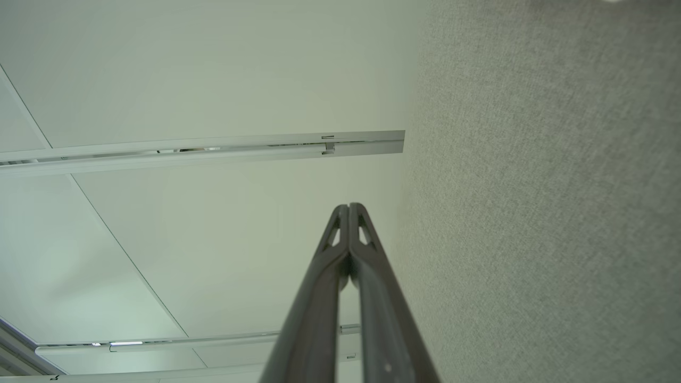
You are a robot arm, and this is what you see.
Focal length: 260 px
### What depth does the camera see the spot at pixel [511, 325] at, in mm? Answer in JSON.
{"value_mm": 179}

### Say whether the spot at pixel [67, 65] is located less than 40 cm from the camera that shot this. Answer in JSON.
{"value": false}

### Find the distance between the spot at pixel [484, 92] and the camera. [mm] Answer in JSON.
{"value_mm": 195}

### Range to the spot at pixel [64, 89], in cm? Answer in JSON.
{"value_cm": 56.2}

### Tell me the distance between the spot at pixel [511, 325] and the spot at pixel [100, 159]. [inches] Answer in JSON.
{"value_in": 34.3}

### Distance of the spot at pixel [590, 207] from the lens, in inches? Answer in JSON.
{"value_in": 4.8}

